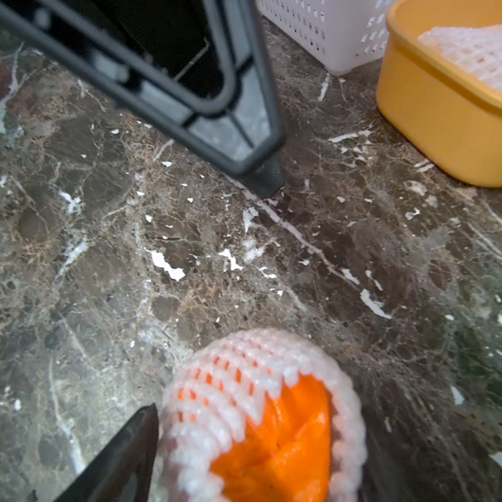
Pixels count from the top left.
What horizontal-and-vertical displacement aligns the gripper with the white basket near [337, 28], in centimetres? In the wrist camera view, aligning the jaws with the white basket near [337, 28] takes a move of 7.5 cm right and 14.6 cm up.
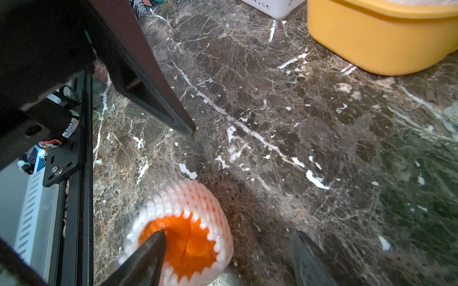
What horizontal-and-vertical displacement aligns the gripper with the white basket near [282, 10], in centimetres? In the wrist camera view, aligning the jaws with the white basket takes a move of 7.7 cm right and 15.0 cm up.
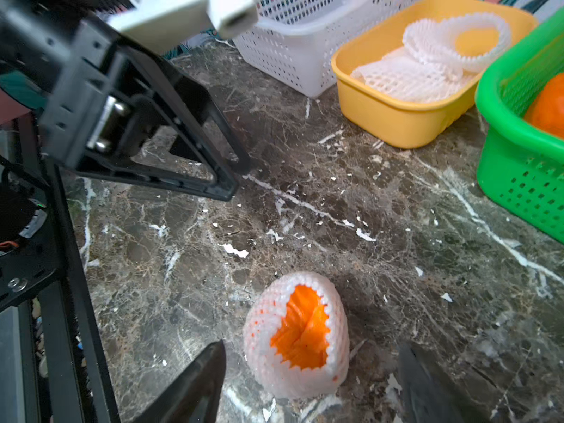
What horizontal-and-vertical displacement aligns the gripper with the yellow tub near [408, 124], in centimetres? In the wrist camera view, aligning the jaws with the yellow tub takes a move of 10.4 cm right and 5.8 cm up.
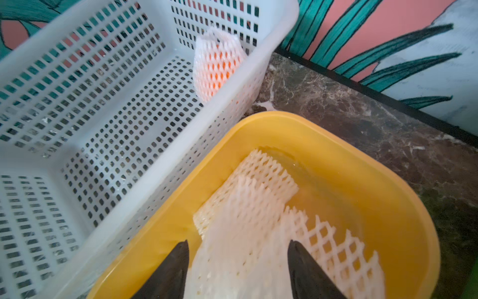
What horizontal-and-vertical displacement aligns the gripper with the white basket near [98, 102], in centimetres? In the wrist camera view, aligning the jaws with the white basket takes a move of 21.8 cm left and 3.9 cm up.
